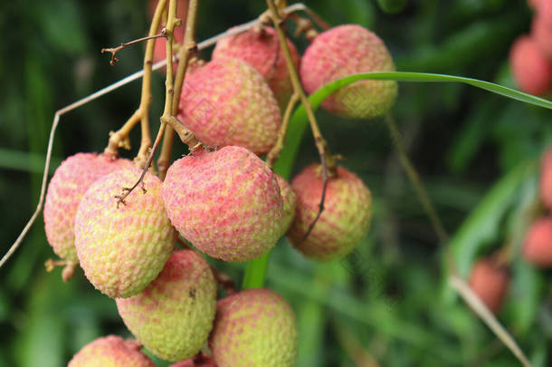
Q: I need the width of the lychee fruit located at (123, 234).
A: roughly 2.6cm
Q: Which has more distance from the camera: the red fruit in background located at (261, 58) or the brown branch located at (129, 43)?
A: the red fruit in background
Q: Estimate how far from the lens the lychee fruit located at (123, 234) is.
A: roughly 24.0cm
